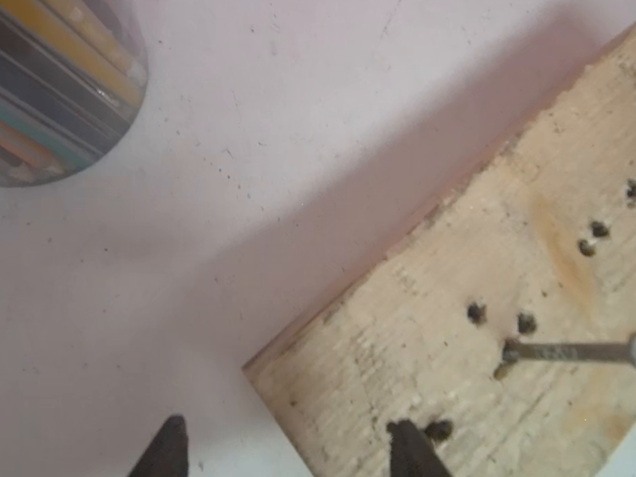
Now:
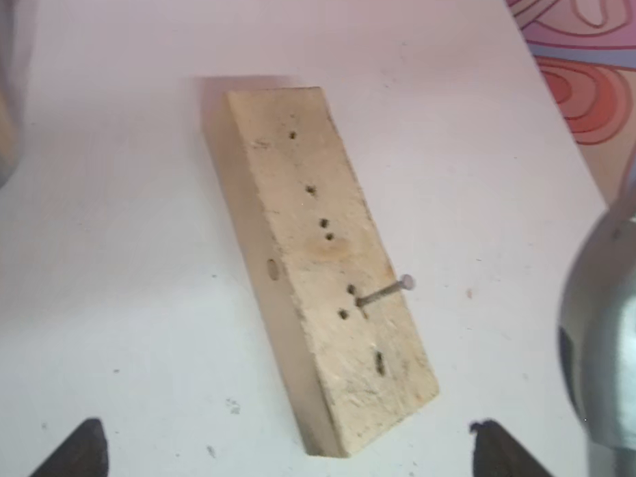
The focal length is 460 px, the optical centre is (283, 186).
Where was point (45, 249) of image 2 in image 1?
[184, 216]
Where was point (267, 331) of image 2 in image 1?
hidden
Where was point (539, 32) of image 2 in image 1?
out of view
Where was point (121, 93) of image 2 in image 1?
out of view
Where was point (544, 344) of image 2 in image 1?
out of view
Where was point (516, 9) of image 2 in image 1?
out of view
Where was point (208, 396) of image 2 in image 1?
hidden
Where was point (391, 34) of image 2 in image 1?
out of view
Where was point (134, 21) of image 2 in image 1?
out of view
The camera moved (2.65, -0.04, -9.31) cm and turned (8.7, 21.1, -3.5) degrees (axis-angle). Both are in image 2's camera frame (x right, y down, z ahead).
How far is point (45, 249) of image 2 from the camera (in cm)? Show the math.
In image 1: (184, 216)
Lens distortion: small
With the camera's turn undone = (184, 216) rotated by (-8.7, -21.1, 3.5) degrees = (-28, 286)
Disparity in x = -28 - 45 = -73 px
Pixels from centre = -28 - 283 = -311 px
Depth = (focal length * move right - pixels from centre * move ahead) / disparity = (460 * 2.65 - (-311) * (-9.31)) / (-73) = (1219 - 2895.41) / (-73) = -1676.41 / (-73) = 23.0 cm
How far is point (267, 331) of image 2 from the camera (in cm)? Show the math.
In image 1: hidden, so can't triangulate
Estimated depth: about 27.7 cm
